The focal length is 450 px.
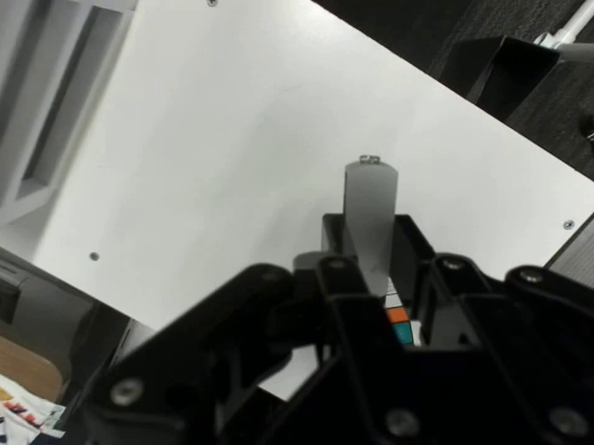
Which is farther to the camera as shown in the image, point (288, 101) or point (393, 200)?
point (288, 101)

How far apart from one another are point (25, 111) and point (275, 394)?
0.310 m

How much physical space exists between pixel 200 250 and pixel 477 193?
0.221m

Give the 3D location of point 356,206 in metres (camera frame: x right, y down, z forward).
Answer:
(0.021, -0.006, 0.161)

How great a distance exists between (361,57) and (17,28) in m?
0.206

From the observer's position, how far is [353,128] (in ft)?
1.083

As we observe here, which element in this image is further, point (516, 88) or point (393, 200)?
point (516, 88)

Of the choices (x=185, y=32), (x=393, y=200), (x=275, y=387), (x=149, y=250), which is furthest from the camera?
(x=275, y=387)

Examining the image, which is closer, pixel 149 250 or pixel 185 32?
pixel 185 32

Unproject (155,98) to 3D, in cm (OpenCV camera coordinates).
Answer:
(-10.5, -9.2, 33.4)

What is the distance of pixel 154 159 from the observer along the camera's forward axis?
35.0 centimetres

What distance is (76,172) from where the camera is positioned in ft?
1.180

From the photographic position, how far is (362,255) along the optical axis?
0.539 feet

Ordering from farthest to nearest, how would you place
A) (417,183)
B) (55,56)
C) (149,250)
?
(149,250) > (417,183) > (55,56)

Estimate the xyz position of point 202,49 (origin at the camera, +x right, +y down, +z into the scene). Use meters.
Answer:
(-0.067, -0.122, 0.319)

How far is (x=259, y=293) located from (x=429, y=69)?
1.072m

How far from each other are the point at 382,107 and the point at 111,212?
230mm

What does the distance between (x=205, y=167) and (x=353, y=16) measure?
2.727 ft

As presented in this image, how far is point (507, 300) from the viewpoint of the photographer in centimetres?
10.4

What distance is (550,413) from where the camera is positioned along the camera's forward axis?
2.75 inches

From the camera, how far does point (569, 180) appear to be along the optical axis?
33.4cm

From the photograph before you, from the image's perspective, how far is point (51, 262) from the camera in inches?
15.35

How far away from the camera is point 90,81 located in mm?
328
